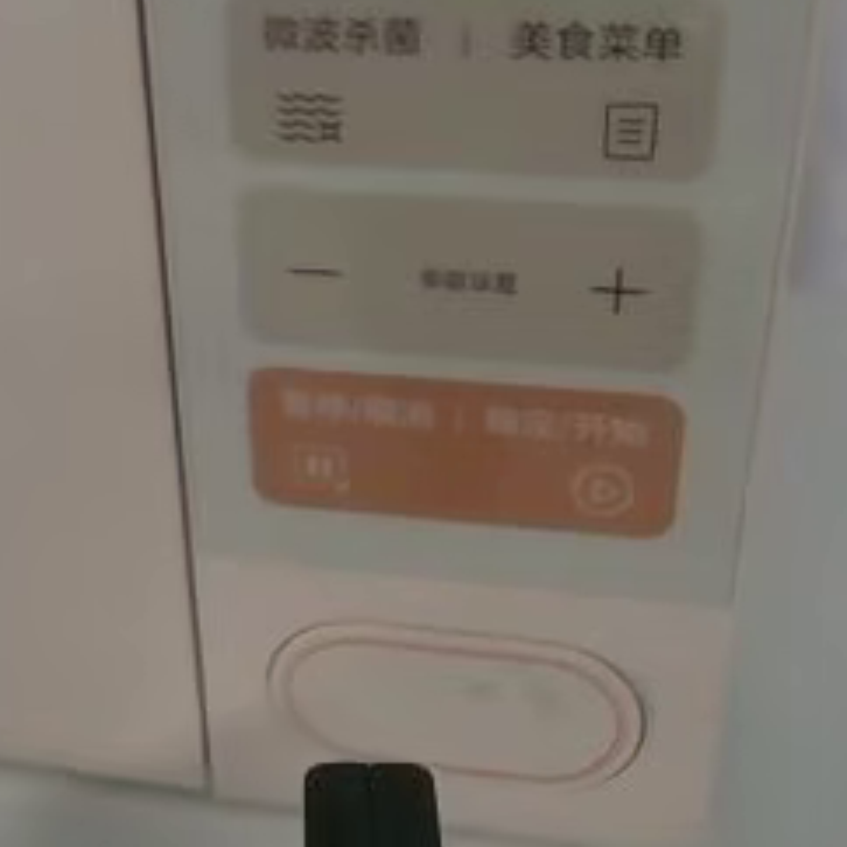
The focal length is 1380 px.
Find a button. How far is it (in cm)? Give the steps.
Pixel: (491, 708)
Edges: (273, 686), (642, 723)
Span in the image = √((642 - 273)² + (723 - 686)²) = 371 px
True span ≈ 5.7 cm
Depth = focal length · true span / span in the image = 1380 · 5.7 / 371 = 21.2 cm
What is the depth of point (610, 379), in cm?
17.8
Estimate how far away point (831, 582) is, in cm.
29.6
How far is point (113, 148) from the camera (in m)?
0.178
